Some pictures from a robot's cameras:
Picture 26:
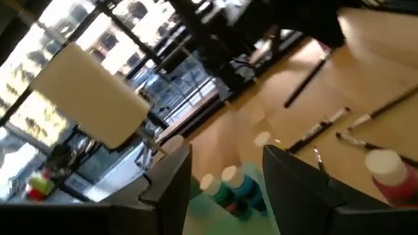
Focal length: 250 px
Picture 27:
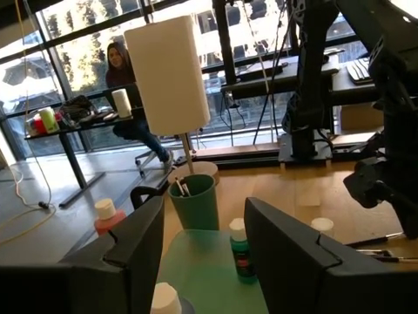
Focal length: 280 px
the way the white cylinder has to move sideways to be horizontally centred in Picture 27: right.
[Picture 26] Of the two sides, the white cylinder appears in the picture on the right.
